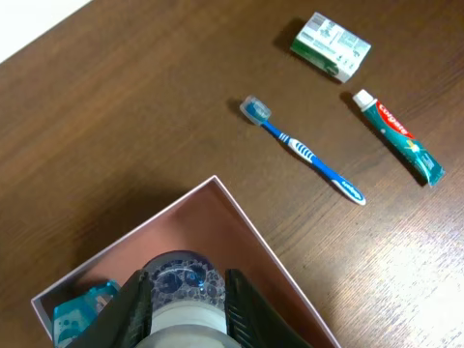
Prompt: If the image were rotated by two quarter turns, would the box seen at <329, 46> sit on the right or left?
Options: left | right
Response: left

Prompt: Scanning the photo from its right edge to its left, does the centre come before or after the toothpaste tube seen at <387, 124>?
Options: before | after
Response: after

